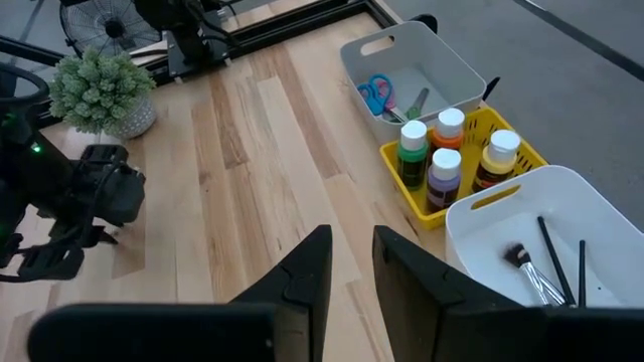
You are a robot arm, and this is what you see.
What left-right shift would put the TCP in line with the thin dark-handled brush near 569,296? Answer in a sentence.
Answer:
My estimate is 22.7 cm to the right.
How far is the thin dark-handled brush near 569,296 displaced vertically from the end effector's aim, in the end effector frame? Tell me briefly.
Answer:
A correction of 15.7 cm down.
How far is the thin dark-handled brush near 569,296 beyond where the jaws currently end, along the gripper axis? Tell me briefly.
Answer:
15.8 cm or so.
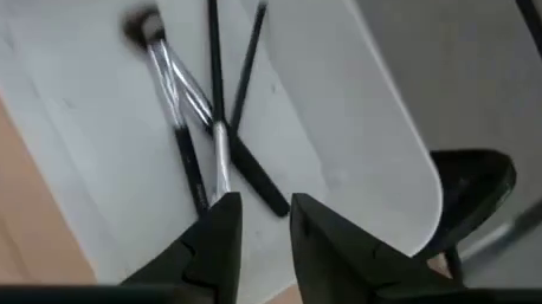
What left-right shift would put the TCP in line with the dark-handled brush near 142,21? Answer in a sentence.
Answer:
My estimate is 5.6 cm to the left.
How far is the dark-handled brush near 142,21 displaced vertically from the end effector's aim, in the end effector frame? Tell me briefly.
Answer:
A correction of 4.4 cm up.
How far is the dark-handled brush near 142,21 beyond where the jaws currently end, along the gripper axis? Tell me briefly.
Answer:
10.8 cm or so.
